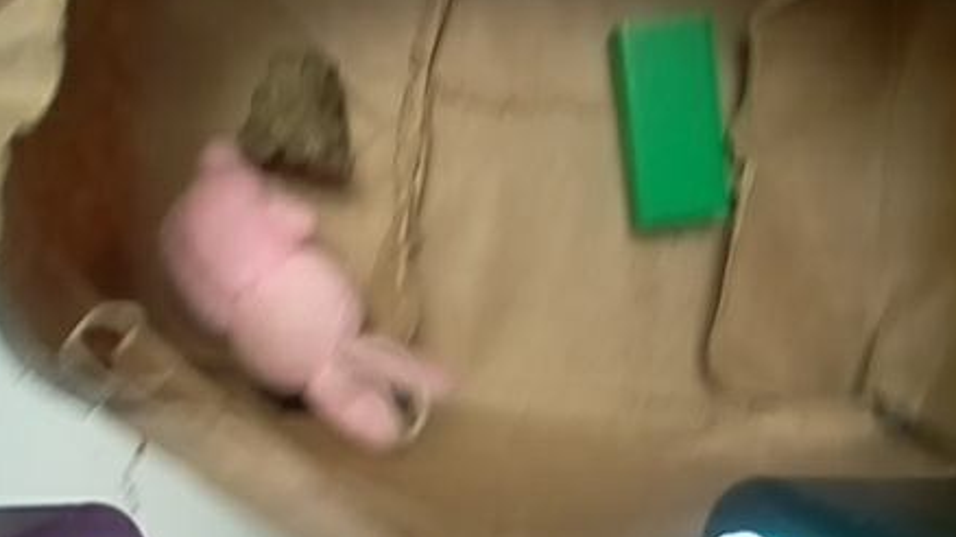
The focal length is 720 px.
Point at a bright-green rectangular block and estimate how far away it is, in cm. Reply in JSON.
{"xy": [664, 57], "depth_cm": 21.9}
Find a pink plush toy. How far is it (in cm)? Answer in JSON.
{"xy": [252, 273], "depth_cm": 19.0}
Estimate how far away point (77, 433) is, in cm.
22.7
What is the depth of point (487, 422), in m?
0.223
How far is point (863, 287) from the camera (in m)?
0.228
